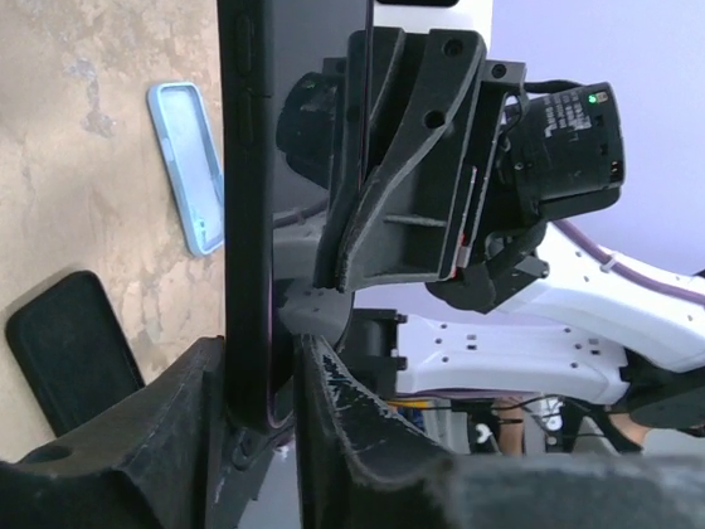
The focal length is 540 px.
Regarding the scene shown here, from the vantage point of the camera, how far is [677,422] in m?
0.48

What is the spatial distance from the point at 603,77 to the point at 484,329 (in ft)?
1.12

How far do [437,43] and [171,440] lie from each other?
0.19 metres

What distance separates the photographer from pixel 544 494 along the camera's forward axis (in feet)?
0.11

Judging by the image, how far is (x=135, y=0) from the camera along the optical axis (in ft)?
1.40

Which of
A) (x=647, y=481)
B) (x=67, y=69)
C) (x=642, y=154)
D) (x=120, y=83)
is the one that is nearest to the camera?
(x=647, y=481)

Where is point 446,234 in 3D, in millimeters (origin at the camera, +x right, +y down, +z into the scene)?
(38, -12, 229)

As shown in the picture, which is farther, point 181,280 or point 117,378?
point 181,280

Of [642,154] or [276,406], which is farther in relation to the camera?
[642,154]

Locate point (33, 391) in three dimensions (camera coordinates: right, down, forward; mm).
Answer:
(-183, 73, 291)

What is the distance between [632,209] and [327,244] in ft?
2.16

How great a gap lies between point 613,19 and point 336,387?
0.65 meters

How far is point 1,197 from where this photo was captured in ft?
0.93

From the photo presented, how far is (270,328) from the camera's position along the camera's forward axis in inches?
5.02

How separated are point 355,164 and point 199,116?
37.3 cm

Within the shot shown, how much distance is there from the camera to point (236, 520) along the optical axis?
482 mm

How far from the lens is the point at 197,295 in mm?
474

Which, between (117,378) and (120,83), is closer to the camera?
(117,378)

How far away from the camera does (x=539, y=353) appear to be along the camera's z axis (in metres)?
0.50

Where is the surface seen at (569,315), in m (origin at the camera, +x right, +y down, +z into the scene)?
(0.153, 0.036, 0.406)

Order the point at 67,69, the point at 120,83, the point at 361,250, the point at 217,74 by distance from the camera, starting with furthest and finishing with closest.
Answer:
the point at 217,74, the point at 120,83, the point at 67,69, the point at 361,250

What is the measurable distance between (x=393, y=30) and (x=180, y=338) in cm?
31.3

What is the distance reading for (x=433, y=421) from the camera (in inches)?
58.09
